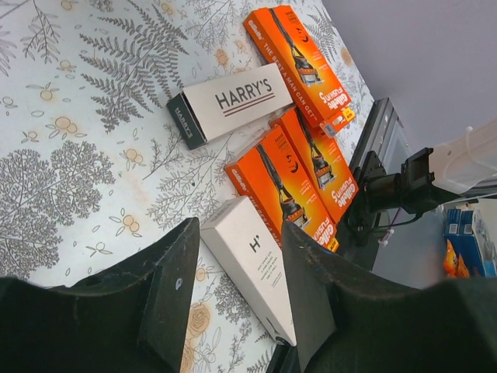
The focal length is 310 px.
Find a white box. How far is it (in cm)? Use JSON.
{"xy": [237, 99], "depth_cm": 33.5}
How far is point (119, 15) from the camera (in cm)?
29.5
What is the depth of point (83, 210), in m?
0.245
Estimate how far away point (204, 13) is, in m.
0.372
